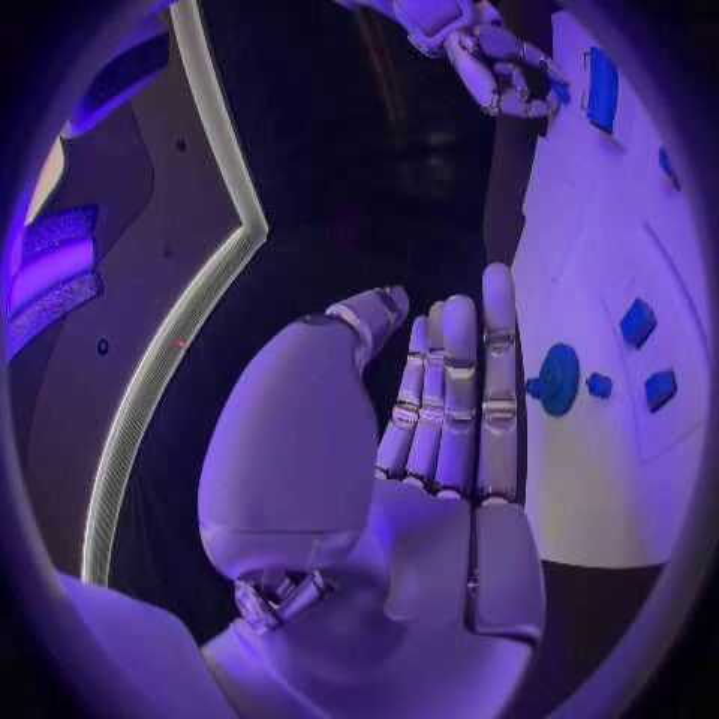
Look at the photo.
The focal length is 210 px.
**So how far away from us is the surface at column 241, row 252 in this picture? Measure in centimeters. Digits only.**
116.8

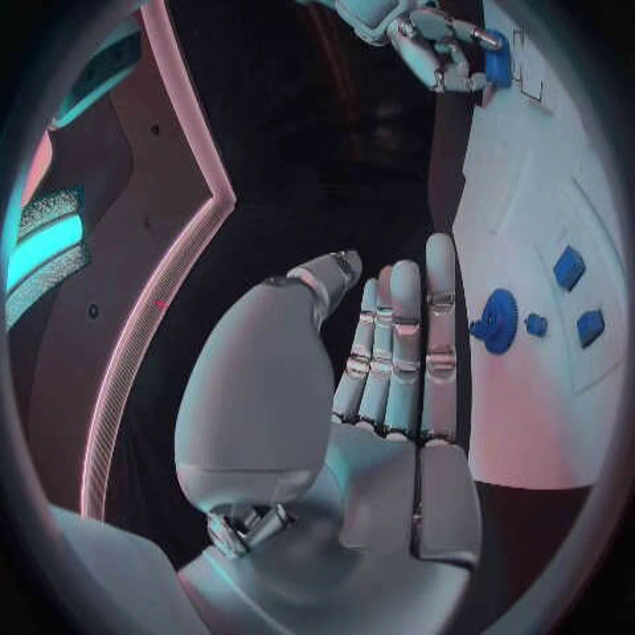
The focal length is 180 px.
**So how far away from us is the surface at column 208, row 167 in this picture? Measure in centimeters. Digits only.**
92.2

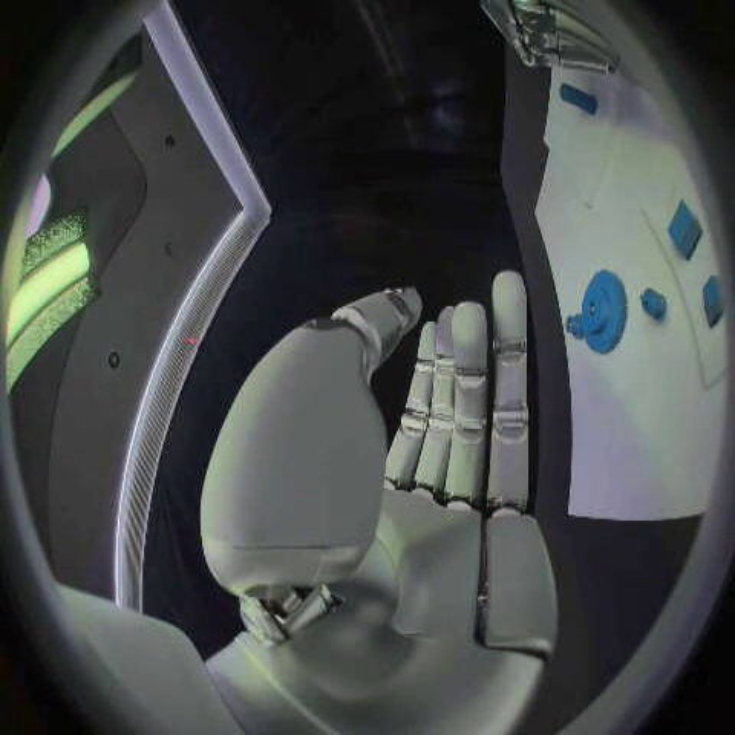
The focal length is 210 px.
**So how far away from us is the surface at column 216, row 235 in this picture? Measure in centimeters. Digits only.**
98.8

